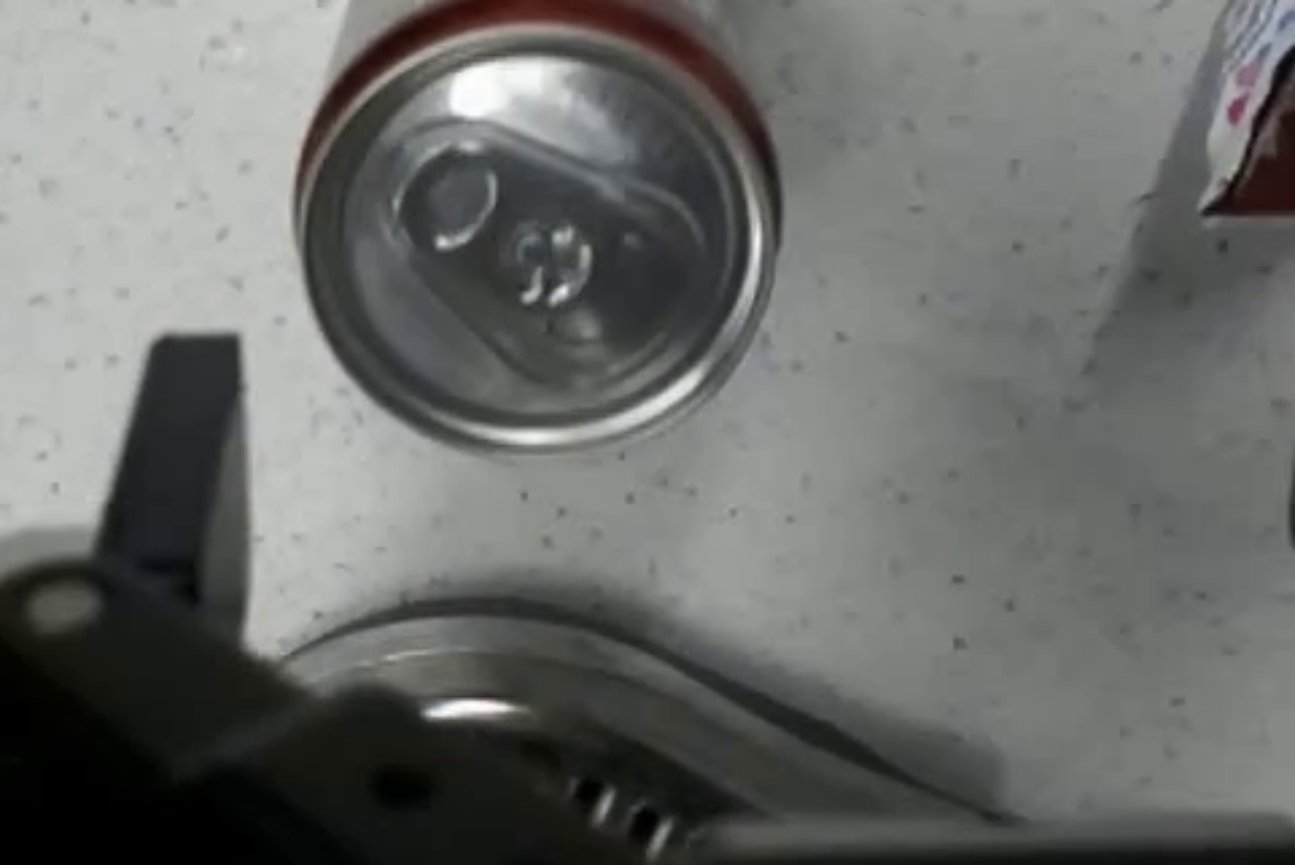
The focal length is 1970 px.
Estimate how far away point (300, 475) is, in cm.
35.7
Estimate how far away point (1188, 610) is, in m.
0.35
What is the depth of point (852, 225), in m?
0.33
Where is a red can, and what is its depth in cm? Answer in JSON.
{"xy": [537, 192], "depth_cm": 21.8}
